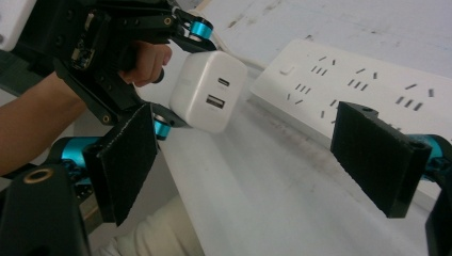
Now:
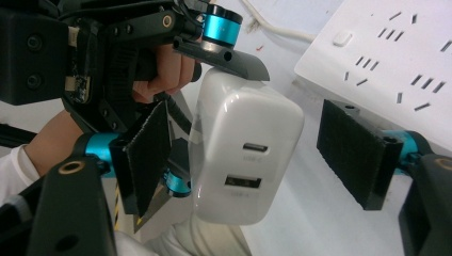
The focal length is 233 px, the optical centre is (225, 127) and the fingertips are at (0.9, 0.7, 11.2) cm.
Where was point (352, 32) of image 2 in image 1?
[294, 65]
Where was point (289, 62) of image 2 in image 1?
[245, 84]
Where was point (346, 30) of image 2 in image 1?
[290, 63]
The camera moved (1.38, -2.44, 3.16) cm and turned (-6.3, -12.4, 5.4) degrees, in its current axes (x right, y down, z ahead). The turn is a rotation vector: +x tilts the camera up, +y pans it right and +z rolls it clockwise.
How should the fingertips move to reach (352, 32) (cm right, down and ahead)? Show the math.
In image 1: (294, 65)
Lens distortion: small, but the parallax is too slight for a reliable depth
Depth by eye ≈ 19.2 cm
Right of the camera ≈ 10.6 cm
Down from the camera ≈ -7.9 cm
From the fingertips = (right, down, depth) - fingertips = (10.6, -7.9, 19.2) - (0.9, 0.7, 11.2) = (9.7, -8.6, 8.0) cm
Between the fingers? no
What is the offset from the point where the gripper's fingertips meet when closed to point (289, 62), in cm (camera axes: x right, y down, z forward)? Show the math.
In image 1: (245, 84)
Lens distortion: small
Without the rotation = (245, 84) rotated by (6.3, 12.4, -5.4) degrees = (293, 50)
Disparity in y = 50 - 62 = -12 px
Pixels from centre = 50 - 127 = -77 px
Depth = (focal length * move down - pixels from centre * move ahead) / disparity = (233 * (-2.44) - (-77) * 3.16) / (-12) = (-568.52 - (-243.32)) / (-12) = -325.2 / (-12) = 27.1 cm
Right of the camera = (x - centre x) * depth / focal length = (289 - 225) * 27.1 / 233 = 7.4 cm
Down from the camera = (y - centre y) * depth / focal length = (62 - 127) * 27.1 / 233 = -7.6 cm
From the fingertips = (right, down, depth) - fingertips = (7.4, -7.6, 27.1) - (0.9, 0.7, 11.2) = (6.5, -8.3, 15.9) cm
Between the fingers? no
